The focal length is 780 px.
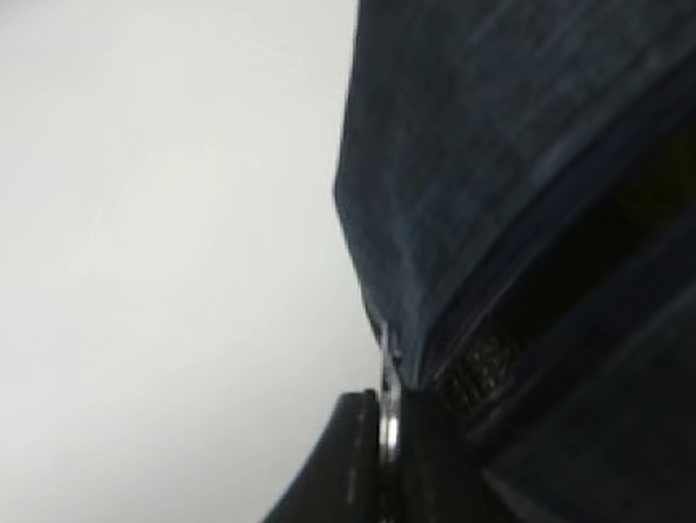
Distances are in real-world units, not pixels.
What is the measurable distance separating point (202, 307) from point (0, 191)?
0.407ft

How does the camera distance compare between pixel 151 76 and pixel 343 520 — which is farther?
pixel 151 76

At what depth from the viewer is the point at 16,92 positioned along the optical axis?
1.313 ft

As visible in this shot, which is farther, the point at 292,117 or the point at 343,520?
the point at 292,117

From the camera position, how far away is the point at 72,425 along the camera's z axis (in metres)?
0.309

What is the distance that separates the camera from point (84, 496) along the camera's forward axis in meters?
0.294

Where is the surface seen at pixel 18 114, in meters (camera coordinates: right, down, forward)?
(-0.158, -0.070, 0.393)

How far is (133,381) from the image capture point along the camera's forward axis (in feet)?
1.023

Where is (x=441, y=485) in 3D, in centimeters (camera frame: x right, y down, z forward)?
(1.1, 2.5, 8.8)

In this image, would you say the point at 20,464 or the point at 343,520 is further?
the point at 20,464

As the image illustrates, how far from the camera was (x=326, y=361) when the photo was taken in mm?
295

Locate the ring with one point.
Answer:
(388,429)

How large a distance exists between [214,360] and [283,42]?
157 mm

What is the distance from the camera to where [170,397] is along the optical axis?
0.304 m

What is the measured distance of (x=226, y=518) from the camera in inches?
10.88

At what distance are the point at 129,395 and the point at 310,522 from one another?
0.797 feet

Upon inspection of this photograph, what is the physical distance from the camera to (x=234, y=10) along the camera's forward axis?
0.390 m

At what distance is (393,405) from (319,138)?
0.245 m
